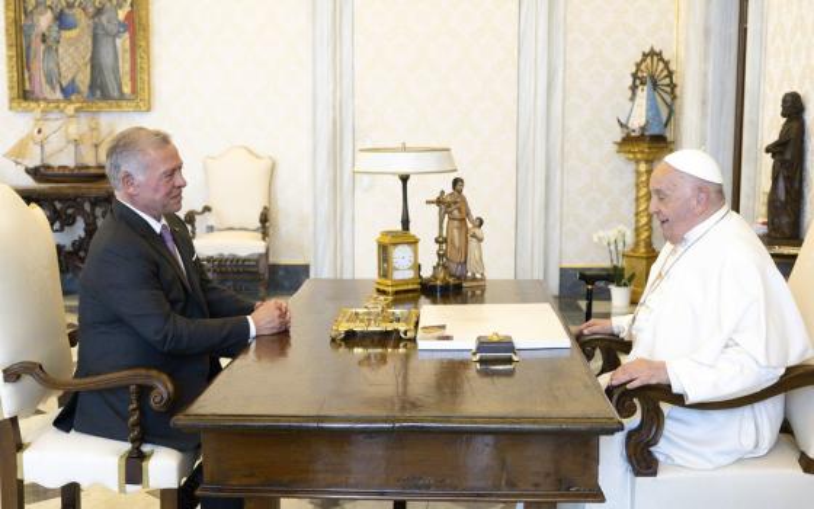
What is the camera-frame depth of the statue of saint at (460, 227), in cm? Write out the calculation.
Edge pixels: (457, 176), (461, 279)
Physical size across the view ≈ 40.4 cm
Size in pixels = sqrt((461 - 457)^2 + (279 - 176)^2) = 103 px
Focal length ≈ 1040 px
Distance from the camera = focal length * physical size / size in pixels = 1040 * 40.4 / 103 = 407.9 cm
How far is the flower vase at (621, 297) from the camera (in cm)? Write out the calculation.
Edge pixels: (620, 285), (620, 313)
Physical size across the view ≈ 22.2 cm
Size in pixels = 313 - 285 = 28 px
Distance from the camera = focal length * physical size / size in pixels = 1040 * 22.2 / 28 = 824.6 cm
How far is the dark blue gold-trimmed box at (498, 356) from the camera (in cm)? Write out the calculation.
Edge pixels: (472, 354), (517, 354)
Physical size across the view ≈ 12.6 cm
Size in pixels = 517 - 472 = 45 px
Distance from the camera = focal length * physical size / size in pixels = 1040 * 12.6 / 45 = 291.2 cm
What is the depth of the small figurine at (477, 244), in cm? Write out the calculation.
Edge pixels: (474, 216), (476, 279)
Physical size across the view ≈ 25.1 cm
Size in pixels = sqrt((476 - 474)^2 + (279 - 216)^2) = 63 px
Distance from the camera = focal length * physical size / size in pixels = 1040 * 25.1 / 63 = 414.3 cm
